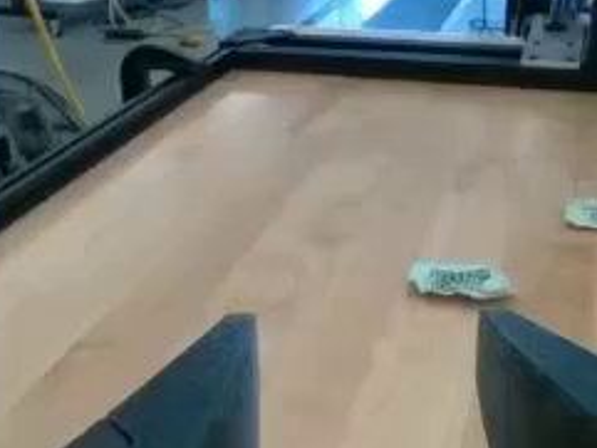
[INFO] point x=169, y=379 distance to camera: 8.4 centimeters
[INFO] point x=496, y=189 distance to camera: 51.6 centimeters
[INFO] point x=102, y=379 distance to camera: 35.5 centimeters
